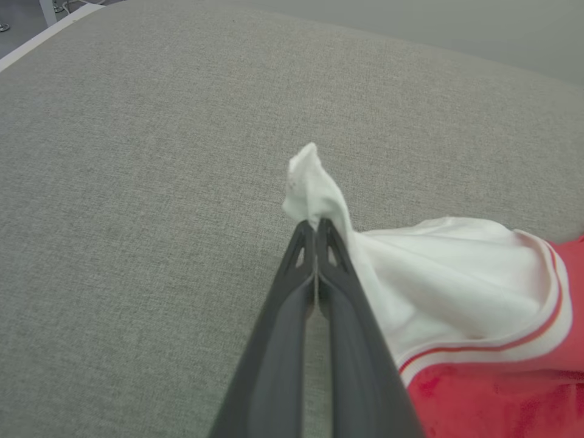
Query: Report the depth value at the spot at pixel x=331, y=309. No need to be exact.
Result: 7 cm
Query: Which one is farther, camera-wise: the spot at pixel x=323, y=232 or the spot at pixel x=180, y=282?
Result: The spot at pixel x=180, y=282
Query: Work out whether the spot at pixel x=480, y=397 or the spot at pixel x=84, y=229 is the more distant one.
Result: The spot at pixel x=84, y=229
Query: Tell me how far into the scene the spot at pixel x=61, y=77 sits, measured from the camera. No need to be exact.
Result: 25 cm
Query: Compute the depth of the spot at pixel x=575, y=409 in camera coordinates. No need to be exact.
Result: 14 cm
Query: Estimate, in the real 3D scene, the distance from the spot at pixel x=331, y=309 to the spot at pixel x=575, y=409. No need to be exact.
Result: 16 cm
